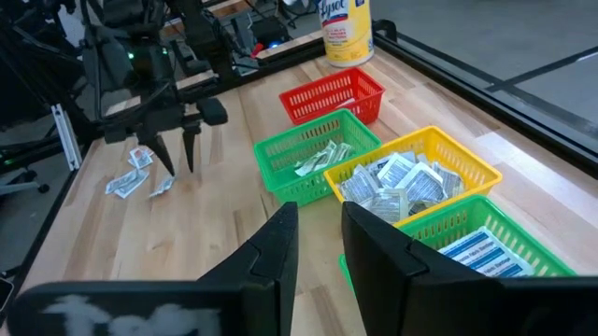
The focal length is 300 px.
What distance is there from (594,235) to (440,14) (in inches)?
120.00

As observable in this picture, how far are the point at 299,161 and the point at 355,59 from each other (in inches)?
12.24

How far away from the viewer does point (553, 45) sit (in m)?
1.93

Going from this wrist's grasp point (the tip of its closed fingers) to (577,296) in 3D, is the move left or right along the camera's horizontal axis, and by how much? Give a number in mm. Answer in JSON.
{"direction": "right", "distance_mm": 22}

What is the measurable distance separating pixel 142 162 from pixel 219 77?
0.937ft

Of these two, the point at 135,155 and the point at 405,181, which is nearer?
the point at 405,181

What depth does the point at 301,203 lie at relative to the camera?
1.261 ft

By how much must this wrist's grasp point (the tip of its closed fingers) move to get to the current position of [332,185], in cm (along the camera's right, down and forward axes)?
(2.6, 0.2, 21.7)

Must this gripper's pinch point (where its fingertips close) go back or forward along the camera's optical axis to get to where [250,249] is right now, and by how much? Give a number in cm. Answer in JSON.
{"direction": "back", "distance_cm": 3.8}

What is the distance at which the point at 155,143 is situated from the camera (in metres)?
0.46

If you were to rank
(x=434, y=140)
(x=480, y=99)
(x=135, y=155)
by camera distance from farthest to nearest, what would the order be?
1. (x=135, y=155)
2. (x=480, y=99)
3. (x=434, y=140)

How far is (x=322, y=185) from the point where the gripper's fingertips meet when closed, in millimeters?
266

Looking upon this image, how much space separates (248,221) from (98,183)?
1.156 ft

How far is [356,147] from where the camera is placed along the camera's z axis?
0.42m

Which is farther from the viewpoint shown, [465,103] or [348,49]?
[348,49]

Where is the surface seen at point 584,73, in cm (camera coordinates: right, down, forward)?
(157.9, -51.2, 165.5)

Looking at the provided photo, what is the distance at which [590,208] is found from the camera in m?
0.30

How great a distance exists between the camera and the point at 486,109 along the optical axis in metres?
0.44

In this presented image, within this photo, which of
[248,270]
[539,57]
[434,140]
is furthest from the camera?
[539,57]

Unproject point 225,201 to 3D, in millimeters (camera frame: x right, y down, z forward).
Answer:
(-106, 51, 444)

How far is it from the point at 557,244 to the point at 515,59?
2145mm

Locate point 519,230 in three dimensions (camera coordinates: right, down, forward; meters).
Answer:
(0.183, 0.053, 0.248)

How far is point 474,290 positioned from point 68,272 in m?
0.52

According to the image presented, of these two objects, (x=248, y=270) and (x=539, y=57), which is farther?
(x=539, y=57)

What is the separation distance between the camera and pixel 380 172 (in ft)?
1.06

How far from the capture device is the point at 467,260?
26.3 centimetres

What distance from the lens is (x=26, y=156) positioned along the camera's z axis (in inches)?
27.46
